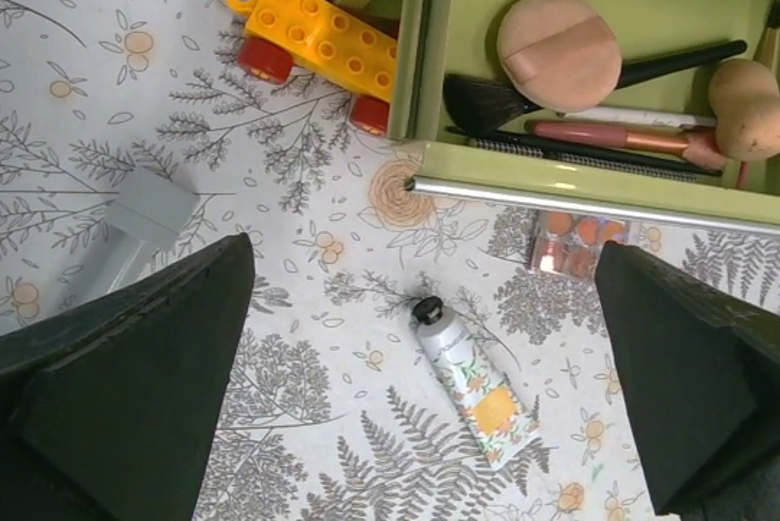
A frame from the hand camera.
> If the robot exchanged the positions of the orange toy car and the cream tube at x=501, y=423, would the orange toy car appear on the left or right of the cream tube?
A. right B. left
A
> If a robot used the cream tube's position as its estimate of where the orange toy car is, which way would that estimate be off in the image, right or left?
A. left B. right
B
